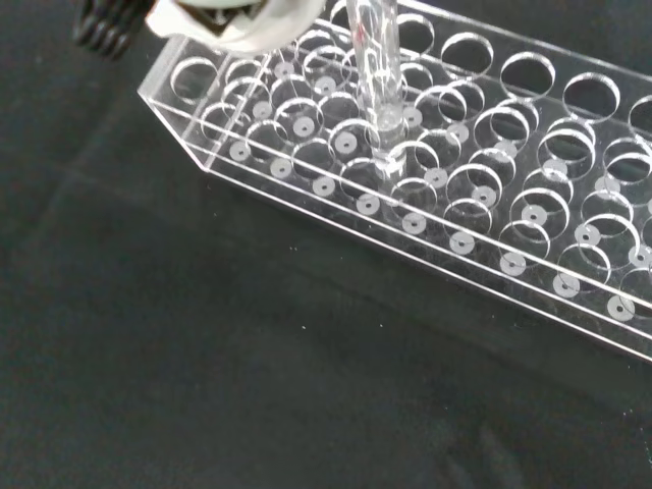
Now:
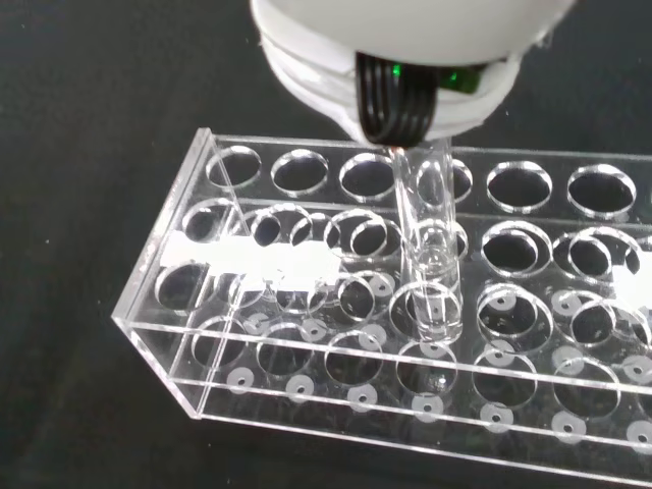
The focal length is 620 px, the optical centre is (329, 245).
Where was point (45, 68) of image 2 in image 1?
out of view
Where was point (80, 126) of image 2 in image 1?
out of view
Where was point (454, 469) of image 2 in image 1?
[373, 251]
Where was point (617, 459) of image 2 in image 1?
[488, 273]
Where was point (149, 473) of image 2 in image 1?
[165, 201]
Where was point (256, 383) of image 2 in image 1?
[249, 158]
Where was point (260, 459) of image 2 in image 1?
[242, 211]
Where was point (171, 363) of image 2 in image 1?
[183, 132]
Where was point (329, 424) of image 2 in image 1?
[296, 199]
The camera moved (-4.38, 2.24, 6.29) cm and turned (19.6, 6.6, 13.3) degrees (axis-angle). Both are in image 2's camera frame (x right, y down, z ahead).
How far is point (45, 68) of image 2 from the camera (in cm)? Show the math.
Match in image 1: out of view, so can't triangulate
Depth by eye ~ 37.2 cm
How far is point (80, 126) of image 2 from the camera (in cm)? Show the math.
Match in image 1: out of view, so can't triangulate
Depth by eye ~ 34.0 cm
